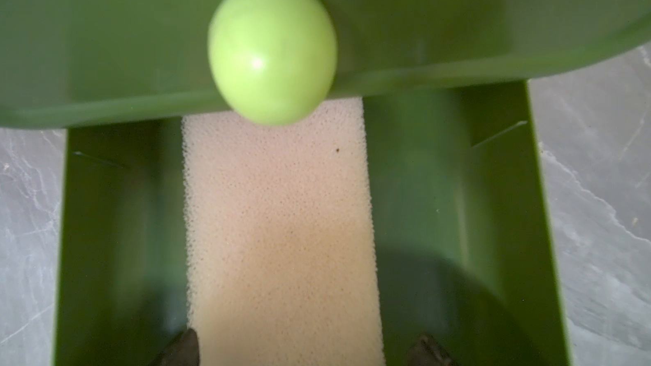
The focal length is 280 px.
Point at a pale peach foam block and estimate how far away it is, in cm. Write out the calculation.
Location: (283, 279)
Endpoints: (188, 263), (373, 247)
Apparent size = √((373 - 188)² + (263 - 247)²) = 186 px
True size ≈ 7.1 cm
Depth = focal length × true size / apparent size = 280 × 7.1 / 186 = 10.7 cm
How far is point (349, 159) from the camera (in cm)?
10.6
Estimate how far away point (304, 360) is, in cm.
10.1
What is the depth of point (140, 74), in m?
0.070
